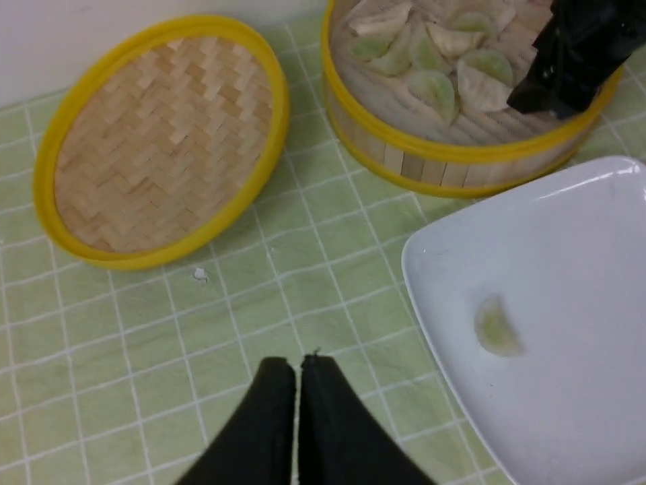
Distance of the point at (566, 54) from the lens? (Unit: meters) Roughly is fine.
About 0.45 m.
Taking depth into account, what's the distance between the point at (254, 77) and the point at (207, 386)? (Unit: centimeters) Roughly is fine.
They're about 27 cm apart.
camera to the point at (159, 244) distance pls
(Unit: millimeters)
495 mm or so.
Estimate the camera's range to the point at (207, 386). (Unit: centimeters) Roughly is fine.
The depth is 49 cm.
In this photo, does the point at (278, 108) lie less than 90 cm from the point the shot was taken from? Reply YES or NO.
YES
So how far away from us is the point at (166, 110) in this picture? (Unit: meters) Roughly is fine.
The depth is 0.58 m.
